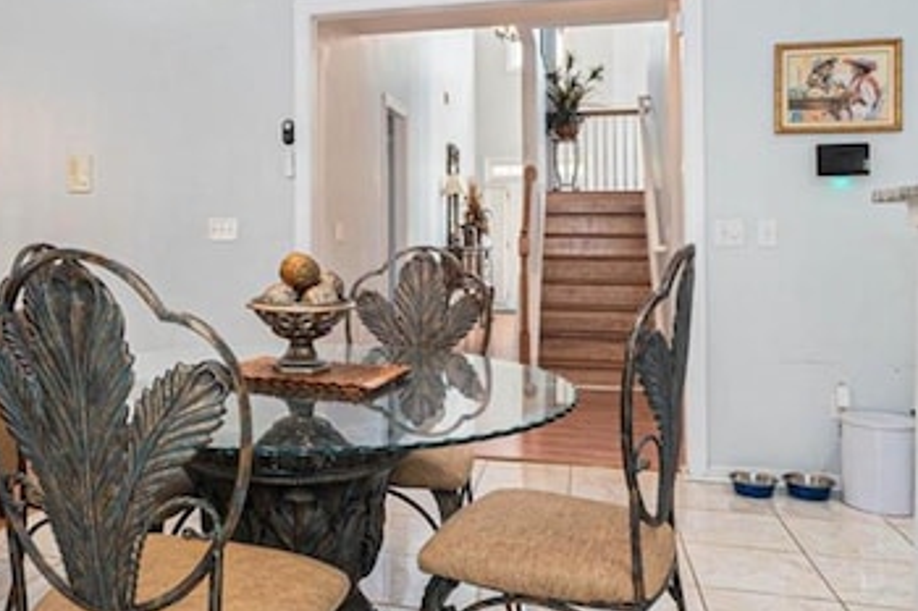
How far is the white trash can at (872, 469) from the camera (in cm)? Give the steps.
Endpoints: (878, 410), (878, 515)
Real size ≈ 39.8 cm
Size in the image = 515 − 410 = 105 px
Focal length ≈ 820 px
Distance from the camera = focal length × real size / size in the image = 820 × 39.8 / 105 = 310.8 cm
